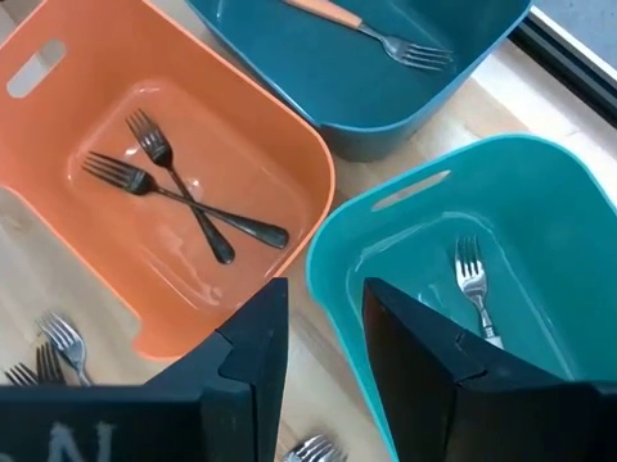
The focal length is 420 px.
### How far away does the spot at pixel (611, 121) sit from the point where this was shot?
Options: 24.5 cm | 37.8 cm | 15.8 cm
37.8 cm

### quick q: the spot at pixel (84, 177) under 20 cm from the cam?
Options: Yes | No
No

### Please estimate how far the spot at pixel (169, 193) lies from the spot at pixel (84, 177).
Options: 9.2 cm | 3.2 cm | 1.9 cm | 5.4 cm
9.2 cm

### what is distance of the spot at pixel (82, 380) to the camera
Options: 18.2 cm | 37.4 cm
37.4 cm

### What's the camera's distance to the spot at pixel (169, 193)?
Options: 107.9 cm | 65.4 cm | 39.6 cm
39.6 cm

### Find the distance between the spot at pixel (379, 58) and the camera.
Options: 137.9 cm | 74.6 cm | 40.4 cm
40.4 cm

### How far back from the lens is the spot at pixel (465, 440)?
Options: 4.1 cm | 6.1 cm
6.1 cm

### Give the depth of the spot at pixel (112, 248) relative to the camera.
Options: 37.9 cm | 173.8 cm | 81.2 cm | 17.7 cm
37.9 cm

